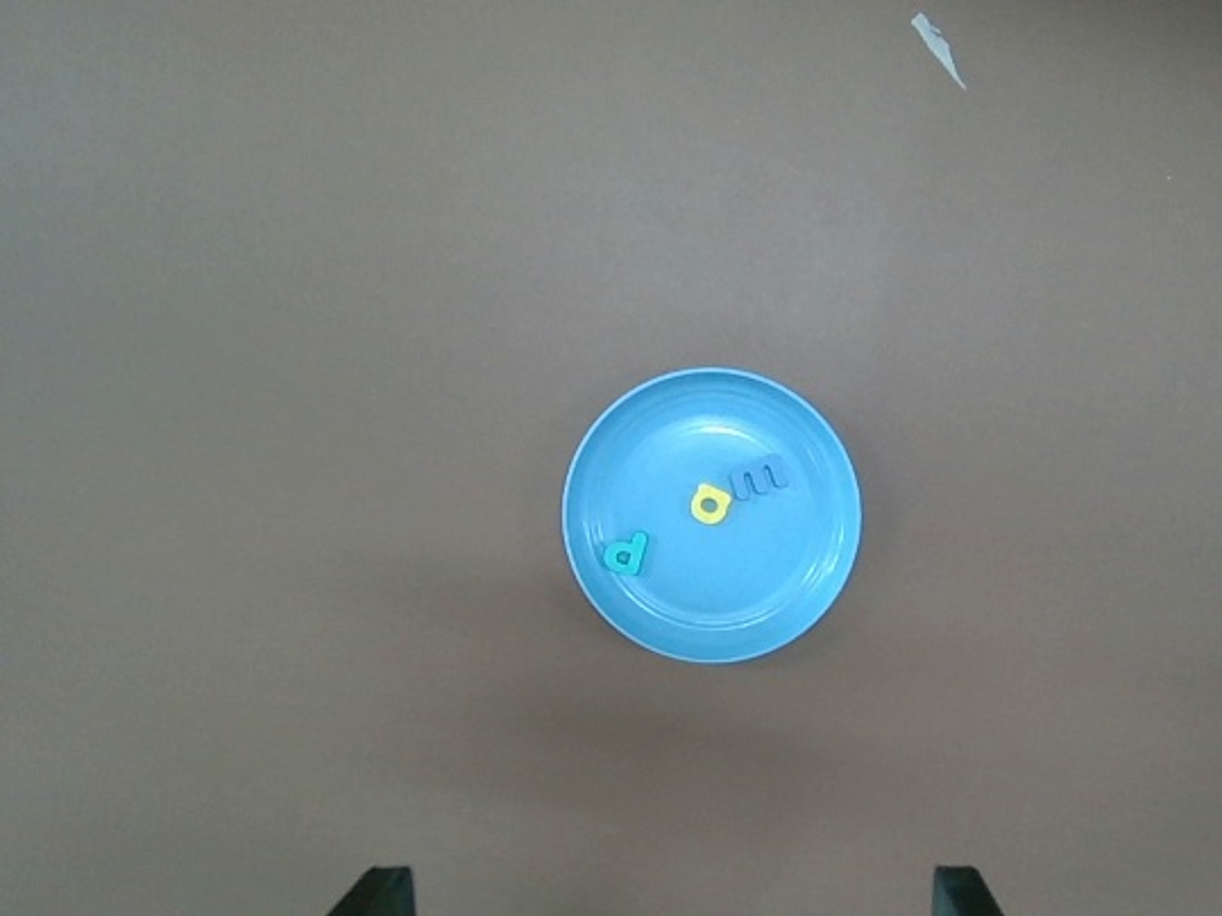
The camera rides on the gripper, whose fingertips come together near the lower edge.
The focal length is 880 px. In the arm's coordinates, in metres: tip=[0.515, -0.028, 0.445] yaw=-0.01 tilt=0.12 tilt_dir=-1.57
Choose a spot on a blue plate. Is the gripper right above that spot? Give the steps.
Blue plate: at (713, 499)
Spot straight below the gripper: (716, 514)
Gap right in the image: about -0.003 m
Gap up in the image: about 0.009 m
Image right, in the arm's axes = (cos(yaw), sin(yaw)) = (cos(-0.01), sin(-0.01)) = (1.000, -0.010)
Image up, in the arm's axes = (-sin(yaw), cos(yaw)) = (0.010, 1.000)
Move = gap right * image right + gap up * image up = -0.003 * (1.000, -0.010) + 0.009 * (0.010, 1.000) = (-0.003, 0.009) m
New position = tip + move = (0.515, -0.028) + (-0.003, 0.009) = (0.512, -0.019) m
Distance to move = sqrt((-0.003)^2 + 0.009^2) = 0.009 m
Lined up (within 0.02 m)? 0.009 < 0.02, so yes
